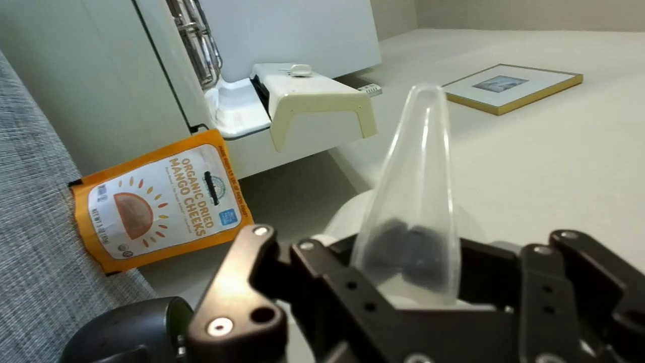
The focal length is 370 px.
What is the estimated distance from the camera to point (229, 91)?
1026 mm

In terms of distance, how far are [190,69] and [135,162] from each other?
0.176 m

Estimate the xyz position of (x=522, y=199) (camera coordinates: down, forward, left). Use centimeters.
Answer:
(2.6, 58.4, -31.1)

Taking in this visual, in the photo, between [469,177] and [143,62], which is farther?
[469,177]

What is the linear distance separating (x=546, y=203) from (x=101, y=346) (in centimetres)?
59.2

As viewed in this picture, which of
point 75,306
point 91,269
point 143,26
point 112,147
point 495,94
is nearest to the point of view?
point 75,306

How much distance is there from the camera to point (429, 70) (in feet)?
4.437

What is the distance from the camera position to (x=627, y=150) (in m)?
0.624

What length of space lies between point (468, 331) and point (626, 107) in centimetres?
89.3

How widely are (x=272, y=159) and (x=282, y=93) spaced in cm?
11.1

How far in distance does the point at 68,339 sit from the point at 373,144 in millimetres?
722

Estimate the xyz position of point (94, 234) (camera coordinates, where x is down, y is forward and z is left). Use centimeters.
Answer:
(6.0, 43.6, 27.1)

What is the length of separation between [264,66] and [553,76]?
31.42 inches

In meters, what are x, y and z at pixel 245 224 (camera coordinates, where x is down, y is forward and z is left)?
(0.053, 0.481, 0.104)

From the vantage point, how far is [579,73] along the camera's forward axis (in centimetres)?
94.7

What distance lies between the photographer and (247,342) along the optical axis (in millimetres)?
84

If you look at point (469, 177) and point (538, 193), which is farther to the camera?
point (469, 177)

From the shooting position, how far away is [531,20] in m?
1.413

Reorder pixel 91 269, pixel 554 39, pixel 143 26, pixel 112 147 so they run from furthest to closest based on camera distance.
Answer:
pixel 554 39 → pixel 112 147 → pixel 143 26 → pixel 91 269

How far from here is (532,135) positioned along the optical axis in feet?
2.449

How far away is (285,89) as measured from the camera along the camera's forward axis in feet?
2.126

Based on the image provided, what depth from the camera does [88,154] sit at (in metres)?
0.561
